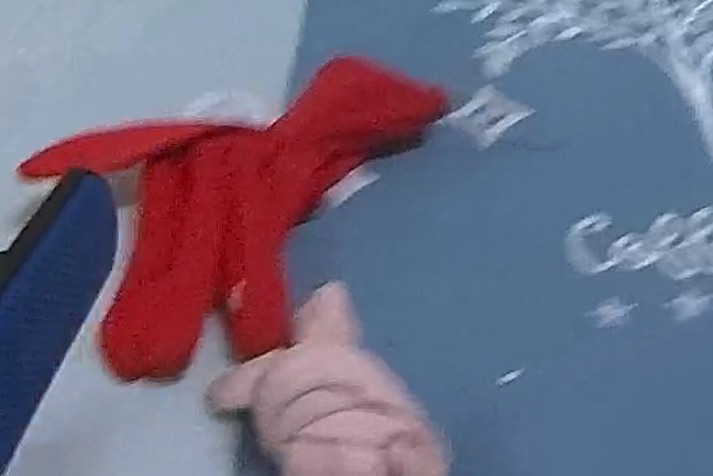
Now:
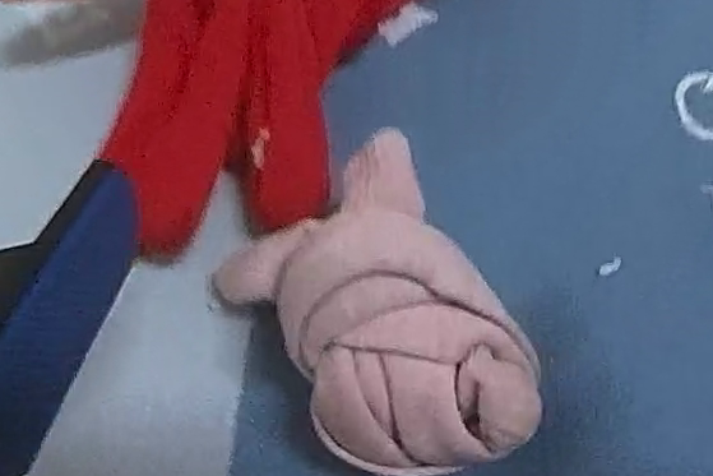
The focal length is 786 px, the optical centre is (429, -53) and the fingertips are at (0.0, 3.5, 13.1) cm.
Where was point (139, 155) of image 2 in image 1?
[144, 301]
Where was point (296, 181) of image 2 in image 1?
[264, 319]
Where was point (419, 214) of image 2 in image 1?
[358, 343]
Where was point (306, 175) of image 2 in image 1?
[272, 314]
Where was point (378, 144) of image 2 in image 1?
[325, 292]
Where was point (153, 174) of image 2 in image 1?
[156, 316]
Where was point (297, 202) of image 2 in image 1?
[266, 335]
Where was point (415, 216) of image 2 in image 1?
[354, 345]
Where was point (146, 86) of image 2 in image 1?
[145, 248]
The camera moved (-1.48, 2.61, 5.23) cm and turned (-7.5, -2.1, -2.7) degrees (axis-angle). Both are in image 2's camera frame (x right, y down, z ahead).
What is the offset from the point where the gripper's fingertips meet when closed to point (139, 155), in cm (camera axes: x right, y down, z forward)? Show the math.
In image 1: (144, 301)
Lens distortion: too large to triangulate
Depth ~ 16.3 cm
Right of the camera ~ -6.5 cm
Down from the camera ~ 4.6 cm
Offset = (right, down, depth) - fingertips = (-6.5, 4.6, 16.3) - (0.0, 3.5, 13.1) = (-6.5, 1.1, 3.2) cm
Between the fingers? no
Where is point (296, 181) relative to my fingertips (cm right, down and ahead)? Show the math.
In image 1: (264, 319)
Lens distortion: too large to triangulate
Depth ~ 16.1 cm
Right of the camera ~ -2.8 cm
Down from the camera ~ 5.0 cm
Offset = (right, down, depth) - fingertips = (-2.8, 5.0, 16.1) - (0.0, 3.5, 13.1) = (-2.8, 1.5, 3.0) cm
Between the fingers? no
